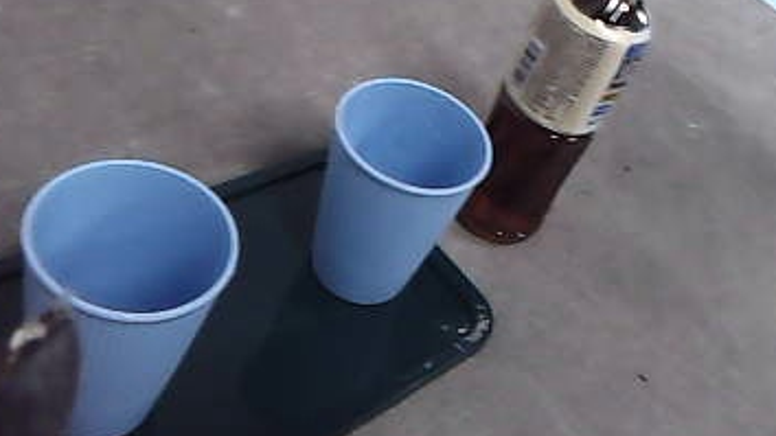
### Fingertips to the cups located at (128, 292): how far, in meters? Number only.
0.370

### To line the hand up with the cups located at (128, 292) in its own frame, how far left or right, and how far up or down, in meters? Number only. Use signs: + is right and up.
(-0.144, -0.175)

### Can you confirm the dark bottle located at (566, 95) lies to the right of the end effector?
Yep

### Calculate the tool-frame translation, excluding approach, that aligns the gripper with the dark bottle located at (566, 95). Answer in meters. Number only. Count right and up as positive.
(0.070, -0.123)

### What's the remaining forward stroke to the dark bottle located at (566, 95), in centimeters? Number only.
41.3

